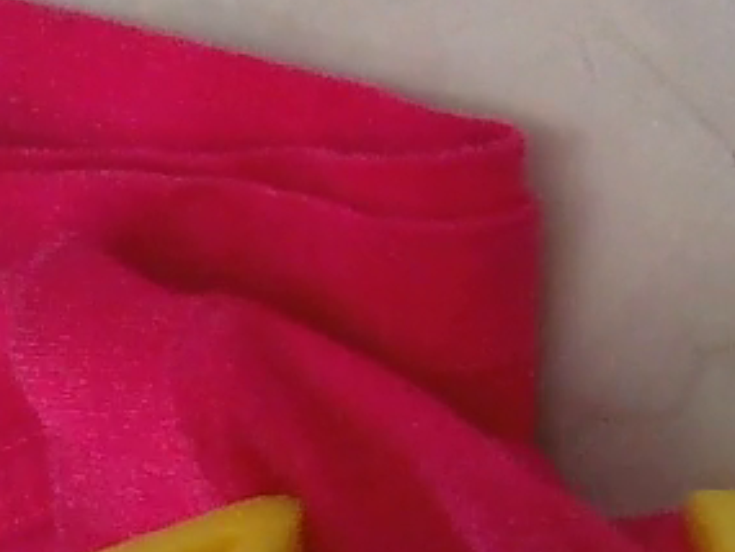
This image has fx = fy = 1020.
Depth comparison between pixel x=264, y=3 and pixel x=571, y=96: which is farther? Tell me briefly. My answer is pixel x=264, y=3.
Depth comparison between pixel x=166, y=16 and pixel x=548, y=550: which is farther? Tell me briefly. My answer is pixel x=166, y=16.
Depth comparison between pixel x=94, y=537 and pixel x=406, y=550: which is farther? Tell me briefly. My answer is pixel x=94, y=537.
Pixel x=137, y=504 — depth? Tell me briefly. About 10.5 cm from the camera.
